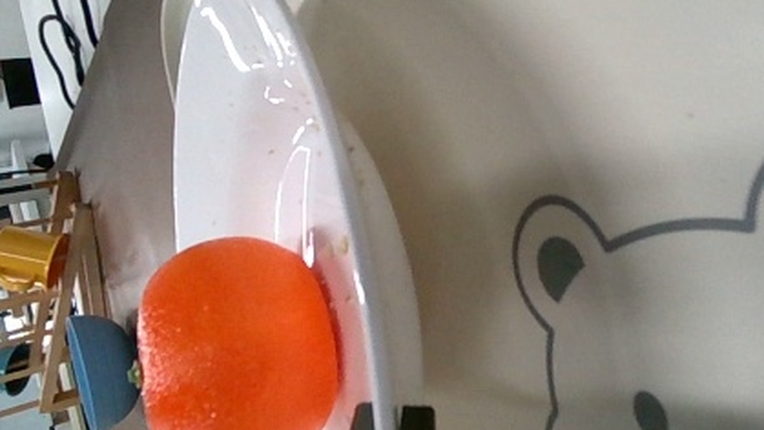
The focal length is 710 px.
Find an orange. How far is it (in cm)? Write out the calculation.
Pixel: (237, 352)
Edge pixels: (141, 362), (335, 343)
Size in the image = sqrt((335 - 141)**2 + (362 - 343)**2) = 195 px
Physical size ~ 5.6 cm
Depth = focal length * physical size / size in the image = 710 * 5.6 / 195 = 20.4 cm
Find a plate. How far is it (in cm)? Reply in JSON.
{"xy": [270, 170], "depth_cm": 25.4}
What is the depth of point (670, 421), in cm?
14.9
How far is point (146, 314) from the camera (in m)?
0.21
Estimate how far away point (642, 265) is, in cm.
14.9
